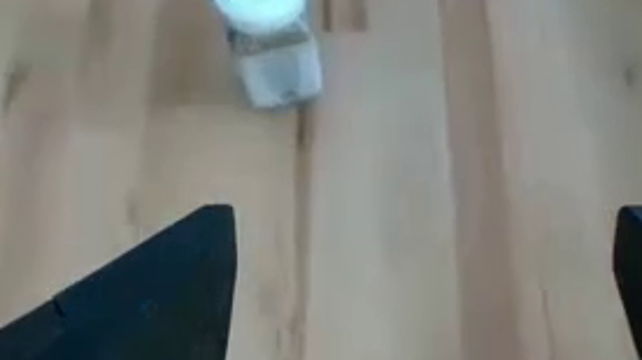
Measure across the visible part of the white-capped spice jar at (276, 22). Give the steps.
Physical size ~ 3.7 cm
Opposite edges: (229, 31), (304, 17)
Size in pixels = sqrt((304 - 229)**2 + (31 - 17)**2) = 76 px
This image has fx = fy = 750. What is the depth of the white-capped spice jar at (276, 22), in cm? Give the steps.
Distance = focal length * physical size / size in pixels = 750 * 3.7 / 76 = 36.5 cm
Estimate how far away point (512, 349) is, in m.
0.387
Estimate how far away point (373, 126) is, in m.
0.438
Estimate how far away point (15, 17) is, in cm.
47.1
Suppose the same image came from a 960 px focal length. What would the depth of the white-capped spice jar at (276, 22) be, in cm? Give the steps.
Distance = focal length * physical size / size in pixels = 960 * 3.7 / 76 = 46.7 cm
